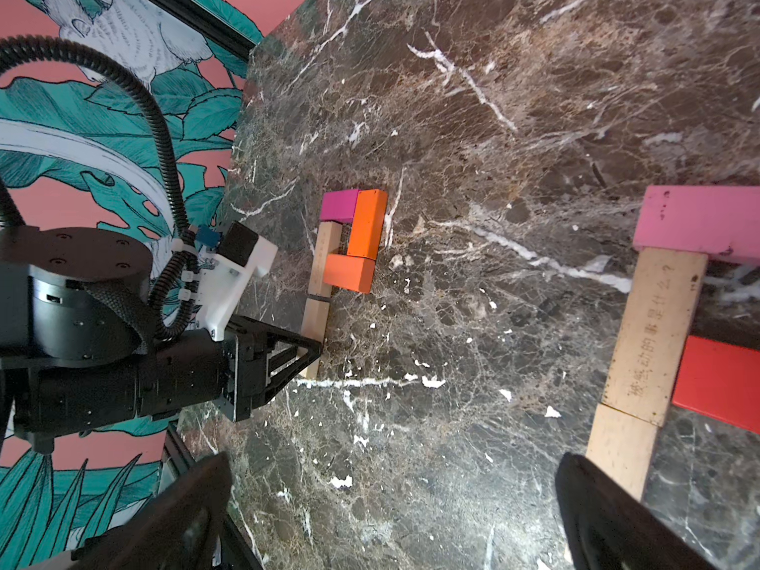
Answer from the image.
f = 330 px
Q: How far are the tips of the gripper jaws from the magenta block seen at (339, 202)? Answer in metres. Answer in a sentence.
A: The magenta block seen at (339, 202) lies roughly 0.288 m from the fingertips.
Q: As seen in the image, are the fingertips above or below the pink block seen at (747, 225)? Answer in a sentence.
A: The fingertips appear below the pink block seen at (747, 225) in the image.
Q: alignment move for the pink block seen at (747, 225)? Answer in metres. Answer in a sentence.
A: The end effector points straight at the pink block seen at (747, 225) after shifting 0.149 m to the right and 0.045 m up.
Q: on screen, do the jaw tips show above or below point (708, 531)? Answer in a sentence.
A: In the picture, the jaw tips are above point (708, 531).
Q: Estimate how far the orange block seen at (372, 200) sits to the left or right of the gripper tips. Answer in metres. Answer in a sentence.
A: The left-right offset of the orange block seen at (372, 200) with respect to the end effector is 0.018 m to the left.
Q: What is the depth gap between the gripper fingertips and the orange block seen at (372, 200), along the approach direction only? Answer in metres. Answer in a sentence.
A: The along-axis distance from the fingertips to the orange block seen at (372, 200) works out to 0.248 m.
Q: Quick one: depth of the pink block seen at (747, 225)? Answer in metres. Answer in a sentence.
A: In this image, the depth of the pink block seen at (747, 225) is roughly 0.140 m.
